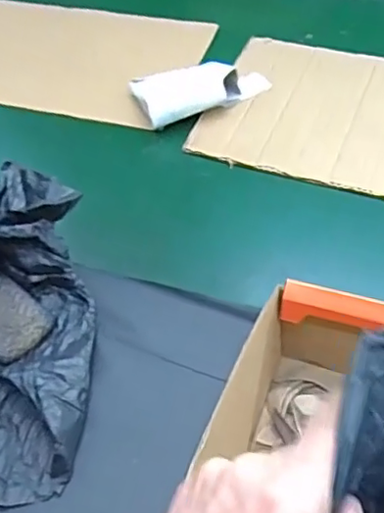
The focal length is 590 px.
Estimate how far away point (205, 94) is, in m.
0.761
